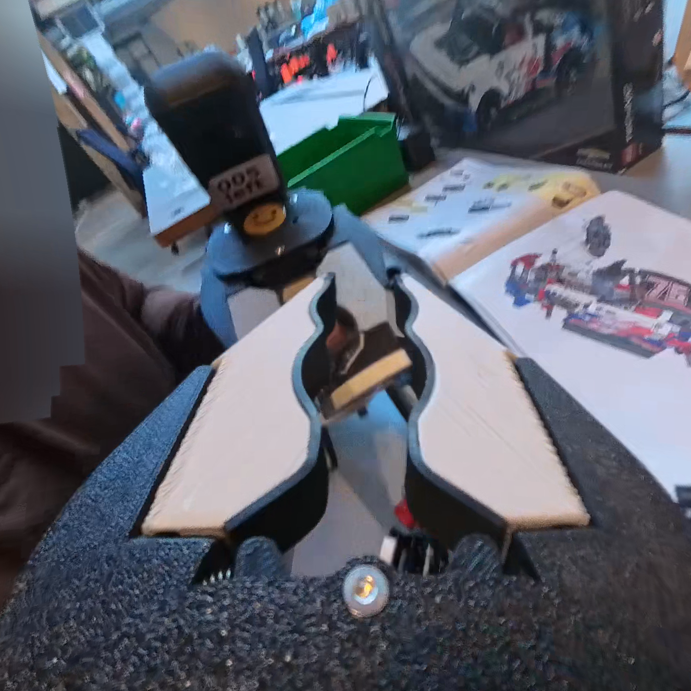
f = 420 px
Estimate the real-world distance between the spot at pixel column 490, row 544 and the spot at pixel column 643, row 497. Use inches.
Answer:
1.1 in
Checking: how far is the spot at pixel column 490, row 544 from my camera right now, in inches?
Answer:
2.4 in
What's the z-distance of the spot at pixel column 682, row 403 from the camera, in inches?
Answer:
9.6 in
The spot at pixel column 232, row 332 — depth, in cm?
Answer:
20.0 cm
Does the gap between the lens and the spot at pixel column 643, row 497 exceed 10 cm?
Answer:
no
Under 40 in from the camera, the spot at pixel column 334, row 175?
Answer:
yes
